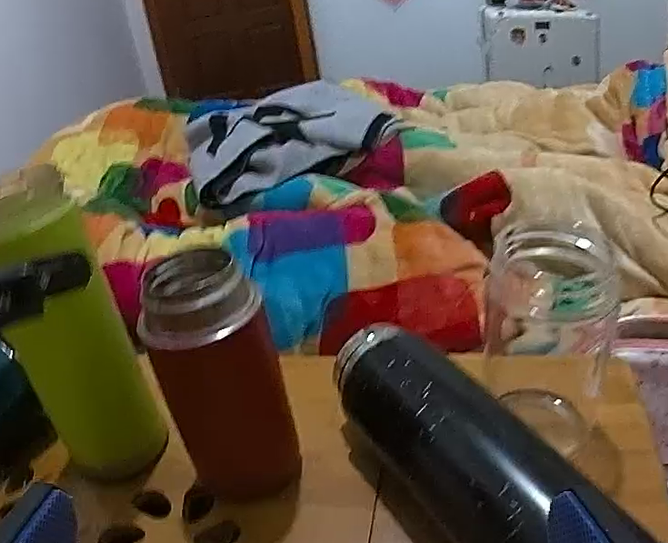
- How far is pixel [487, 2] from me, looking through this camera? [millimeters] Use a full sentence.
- Looking through the camera, pixel [487, 2] is about 1640 millimeters away.
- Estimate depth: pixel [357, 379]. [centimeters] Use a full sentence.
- The distance between the lens and pixel [357, 379] is 27.9 centimeters.
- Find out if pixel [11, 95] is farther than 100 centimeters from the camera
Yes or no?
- yes
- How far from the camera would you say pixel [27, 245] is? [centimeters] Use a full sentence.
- Seen from the camera, pixel [27, 245] lies at a depth of 23.0 centimeters.
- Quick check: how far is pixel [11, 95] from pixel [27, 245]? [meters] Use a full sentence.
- A straight line from pixel [11, 95] to pixel [27, 245] would be 1.923 meters long.
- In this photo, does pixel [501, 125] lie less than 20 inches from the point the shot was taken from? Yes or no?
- no
